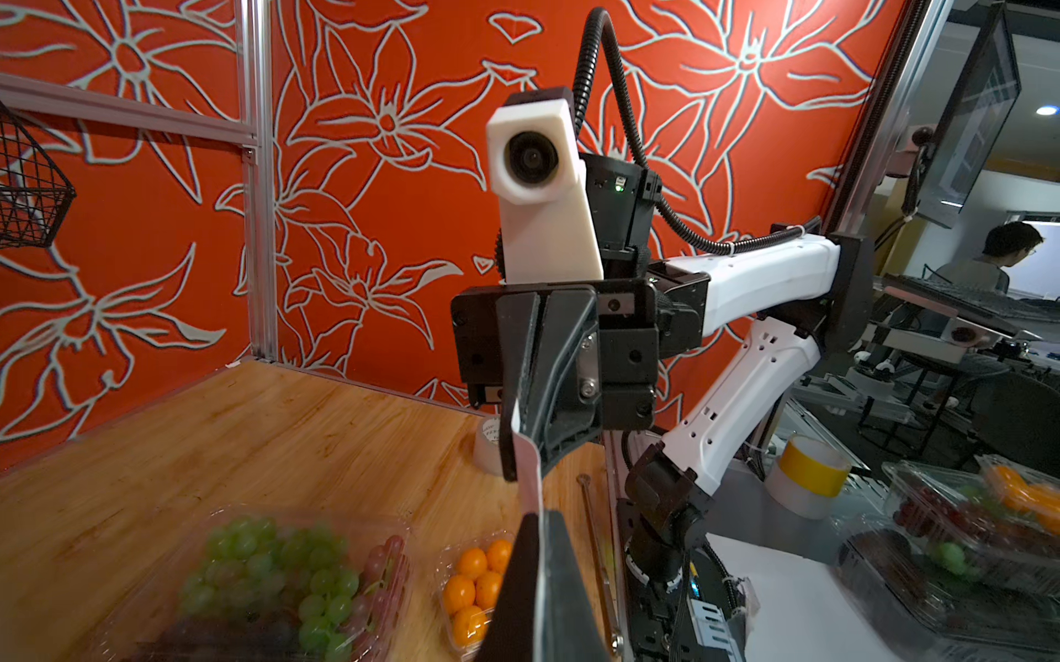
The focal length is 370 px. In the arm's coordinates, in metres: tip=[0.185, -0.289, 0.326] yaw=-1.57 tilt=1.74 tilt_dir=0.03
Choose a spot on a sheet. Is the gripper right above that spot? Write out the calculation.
Sheet: pixel (530, 470)
Spot straight below the gripper: below the image
Gap right in the image ≈ -0.002 m
Gap up in the image ≈ 0.016 m
Image right, in the arm's axes = (cos(yaw), sin(yaw)) = (cos(-1.57), sin(-1.57)) = (0.001, -1.000)
Image up, in the arm's axes = (-sin(yaw), cos(yaw)) = (1.000, 0.001)
Move = gap right × image right + gap up × image up = -0.002 × (0.001, -1.000) + 0.016 × (1.000, 0.001) = (0.016, 0.002) m
New position = tip + move = (0.185, -0.289) + (0.016, 0.002) = (0.201, -0.287) m
Distance to move = √(0.016² + 0.002²) = 0.016 m
Lined up (within 0.02 m)? 0.016 < 0.02, so yes
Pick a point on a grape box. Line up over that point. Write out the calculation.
Grape box: pixel (287, 579)
Spot straight below the gripper: below the image
Gap right in the image ≈ -0.173 m
Gap up in the image ≈ 0.158 m
Image right, in the arm's axes = (cos(yaw), sin(yaw)) = (cos(-1.57), sin(-1.57)) = (0.001, -1.000)
Image up, in the arm's axes = (-sin(yaw), cos(yaw)) = (1.000, 0.001)
Move = gap right × image right + gap up × image up = -0.173 × (0.001, -1.000) + 0.158 × (1.000, 0.001) = (0.158, 0.173) m
New position = tip + move = (0.185, -0.289) + (0.158, 0.173) = (0.343, -0.116) m
Distance to move = √(0.158² + 0.173²) = 0.234 m
Lined up before moving (within 0.02 m)? 0.234 ≥ 0.02, so no
